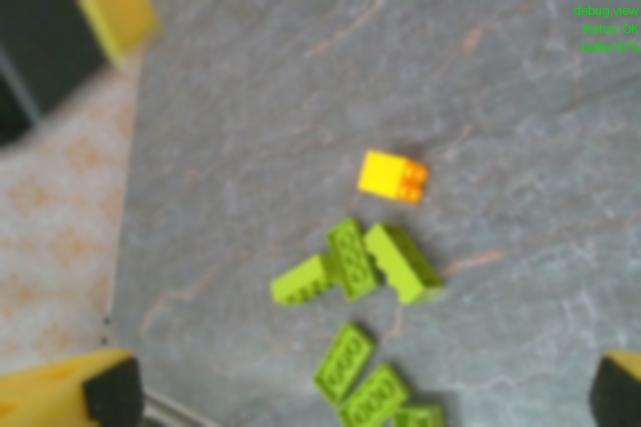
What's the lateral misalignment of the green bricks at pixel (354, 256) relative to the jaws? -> 0.9cm to the left.
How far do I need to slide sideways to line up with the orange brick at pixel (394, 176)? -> 2.2cm to the right.
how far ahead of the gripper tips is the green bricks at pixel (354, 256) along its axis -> 25.6cm.
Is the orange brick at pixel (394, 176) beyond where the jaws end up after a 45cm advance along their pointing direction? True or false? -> False.
